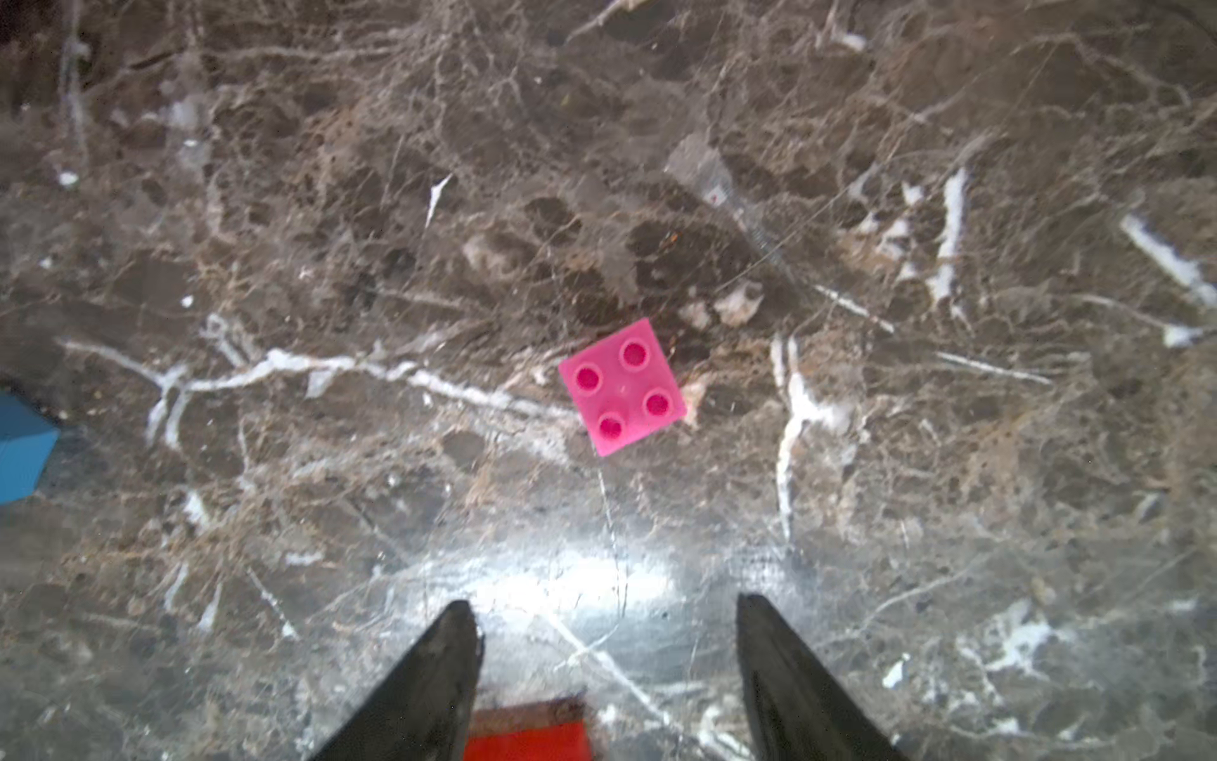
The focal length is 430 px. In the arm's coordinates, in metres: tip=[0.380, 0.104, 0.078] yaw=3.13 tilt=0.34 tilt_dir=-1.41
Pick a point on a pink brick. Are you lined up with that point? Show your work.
Pink brick: pixel (622, 388)
Going straight down, the gripper lands at: (620, 498)
Error right in the image ~ 0.002 m
Error up in the image ~ 0.043 m
Image right, in the arm's axes = (cos(yaw), sin(yaw)) = (cos(3.13), sin(3.13)) = (-1.000, 0.012)
Image up, in the arm's axes = (-sin(yaw), cos(yaw)) = (-0.012, -1.000)
Move = error right * image right + error up * image up = 0.002 * (-1.000, 0.012) + 0.043 * (-0.012, -1.000) = (-0.003, -0.043) m
Target = tip + move = (0.380, 0.104) + (-0.003, -0.043) = (0.377, 0.061) m
Distance to move = sqrt((-0.003)**2 + (-0.043)**2) = 0.043 m
Lined up (within 0.02 m)? 0.043 >= 0.02, so no
